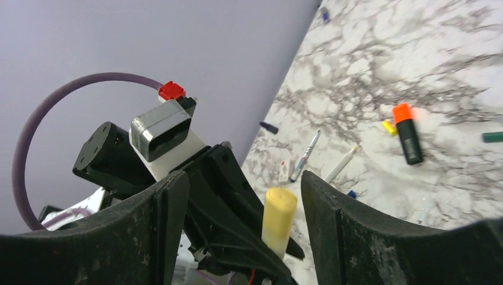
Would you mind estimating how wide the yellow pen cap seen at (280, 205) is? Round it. Around 1 in.
